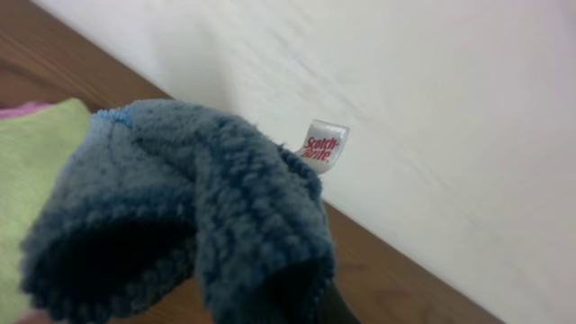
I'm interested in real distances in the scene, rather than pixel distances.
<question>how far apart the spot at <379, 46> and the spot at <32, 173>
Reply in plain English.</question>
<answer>It's about 0.341 m.</answer>
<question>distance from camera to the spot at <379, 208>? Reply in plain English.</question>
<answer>Looks like 0.502 m.</answer>
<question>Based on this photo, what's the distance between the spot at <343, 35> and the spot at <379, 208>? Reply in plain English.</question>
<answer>I get 0.304 m.</answer>
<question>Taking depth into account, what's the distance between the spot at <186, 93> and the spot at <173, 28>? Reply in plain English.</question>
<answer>Straight line: 0.080 m.</answer>
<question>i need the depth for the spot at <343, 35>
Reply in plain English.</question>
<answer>Its depth is about 0.307 m.</answer>
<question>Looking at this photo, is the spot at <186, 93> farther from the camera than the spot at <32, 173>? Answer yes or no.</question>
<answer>Yes.</answer>
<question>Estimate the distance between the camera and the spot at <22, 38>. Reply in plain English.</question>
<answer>Roughly 0.286 m from the viewpoint.</answer>
